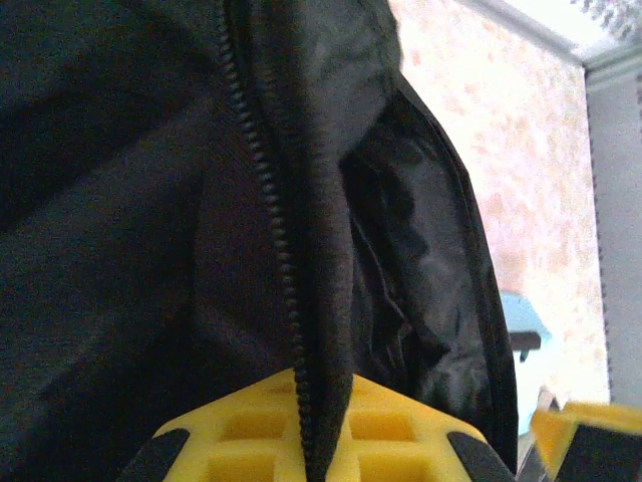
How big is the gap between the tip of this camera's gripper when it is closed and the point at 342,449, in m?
0.036

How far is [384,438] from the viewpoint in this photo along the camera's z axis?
0.073 m

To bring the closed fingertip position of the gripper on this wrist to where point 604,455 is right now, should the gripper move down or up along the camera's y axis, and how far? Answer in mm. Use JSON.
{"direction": "down", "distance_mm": 78}

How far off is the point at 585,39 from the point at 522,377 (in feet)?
1.639

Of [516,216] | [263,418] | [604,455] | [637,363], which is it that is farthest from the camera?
[637,363]

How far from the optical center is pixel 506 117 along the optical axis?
45.9 cm

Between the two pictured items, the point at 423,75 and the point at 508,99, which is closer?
the point at 423,75

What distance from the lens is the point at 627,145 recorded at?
610mm

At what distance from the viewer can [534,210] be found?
0.477 m

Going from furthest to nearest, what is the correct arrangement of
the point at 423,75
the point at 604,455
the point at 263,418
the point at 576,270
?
the point at 576,270
the point at 423,75
the point at 604,455
the point at 263,418

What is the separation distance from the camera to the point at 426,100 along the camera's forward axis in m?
0.384

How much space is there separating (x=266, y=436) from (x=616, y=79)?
0.793m

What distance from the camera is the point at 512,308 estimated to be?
1.311 feet

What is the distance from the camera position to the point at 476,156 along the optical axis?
421 mm

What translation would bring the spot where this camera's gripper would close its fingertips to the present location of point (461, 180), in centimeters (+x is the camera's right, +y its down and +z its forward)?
(8.3, -7.0, 12.9)

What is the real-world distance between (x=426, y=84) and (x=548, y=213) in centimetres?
24.6

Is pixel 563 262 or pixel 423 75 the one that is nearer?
pixel 423 75

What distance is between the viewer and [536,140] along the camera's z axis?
1.618ft

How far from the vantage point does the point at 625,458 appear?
20.1cm

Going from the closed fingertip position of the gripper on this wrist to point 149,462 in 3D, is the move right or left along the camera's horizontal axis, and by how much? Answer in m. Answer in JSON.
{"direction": "left", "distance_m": 0.024}

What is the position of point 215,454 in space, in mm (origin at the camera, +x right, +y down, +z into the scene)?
(-15, 32, 59)

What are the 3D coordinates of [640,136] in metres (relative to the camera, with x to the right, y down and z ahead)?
(0.499, -0.166, 0.597)

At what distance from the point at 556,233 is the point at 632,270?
214 mm

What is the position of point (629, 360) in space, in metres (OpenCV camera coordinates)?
(0.488, 0.181, 0.604)

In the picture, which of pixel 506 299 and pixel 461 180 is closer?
pixel 461 180

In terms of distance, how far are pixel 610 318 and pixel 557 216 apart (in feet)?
0.826

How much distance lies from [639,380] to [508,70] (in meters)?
0.505
